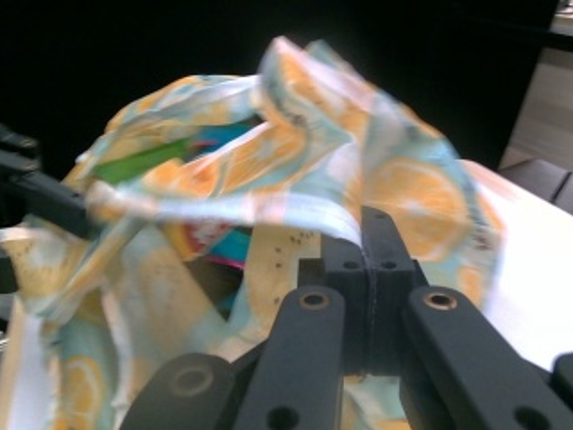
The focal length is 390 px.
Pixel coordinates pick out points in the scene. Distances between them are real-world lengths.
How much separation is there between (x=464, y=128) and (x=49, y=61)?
125.9cm

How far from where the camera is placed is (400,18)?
1264mm

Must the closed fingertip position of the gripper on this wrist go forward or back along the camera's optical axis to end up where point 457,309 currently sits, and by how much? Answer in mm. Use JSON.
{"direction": "back", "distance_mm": 45}

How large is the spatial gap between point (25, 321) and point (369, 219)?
13.69 inches

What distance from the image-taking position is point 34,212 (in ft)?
0.69

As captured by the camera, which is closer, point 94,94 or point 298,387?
point 298,387

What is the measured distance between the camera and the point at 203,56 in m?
1.13

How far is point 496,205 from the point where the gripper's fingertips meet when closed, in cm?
41.1

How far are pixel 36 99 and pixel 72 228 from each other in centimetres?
102.0

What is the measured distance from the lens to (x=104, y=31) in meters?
1.01

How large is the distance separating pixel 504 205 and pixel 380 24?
1014mm

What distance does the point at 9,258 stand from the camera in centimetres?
17.2

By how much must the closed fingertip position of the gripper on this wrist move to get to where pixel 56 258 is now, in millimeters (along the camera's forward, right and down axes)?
(98, -136, 16)

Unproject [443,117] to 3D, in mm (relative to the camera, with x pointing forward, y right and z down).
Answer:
(1395, 582, -362)

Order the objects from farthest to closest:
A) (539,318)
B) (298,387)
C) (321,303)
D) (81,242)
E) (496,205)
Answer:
(496,205) → (539,318) → (81,242) → (321,303) → (298,387)

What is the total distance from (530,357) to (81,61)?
113.9 cm

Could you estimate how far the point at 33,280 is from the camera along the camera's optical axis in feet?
0.66

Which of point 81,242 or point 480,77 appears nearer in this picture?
point 81,242

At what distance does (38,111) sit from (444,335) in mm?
1219

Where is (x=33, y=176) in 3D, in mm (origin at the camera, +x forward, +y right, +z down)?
(211, -130, -20)

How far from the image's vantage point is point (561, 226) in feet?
1.40

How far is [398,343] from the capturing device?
8.0 cm

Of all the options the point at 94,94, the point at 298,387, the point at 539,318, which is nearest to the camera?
the point at 298,387

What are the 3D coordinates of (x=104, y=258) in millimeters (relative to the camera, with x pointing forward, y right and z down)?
(189, -85, 21)

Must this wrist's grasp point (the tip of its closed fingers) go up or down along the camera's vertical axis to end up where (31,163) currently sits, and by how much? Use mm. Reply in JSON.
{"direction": "up", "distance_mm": 34}

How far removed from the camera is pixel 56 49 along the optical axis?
99.3cm

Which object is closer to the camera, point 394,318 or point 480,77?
point 394,318
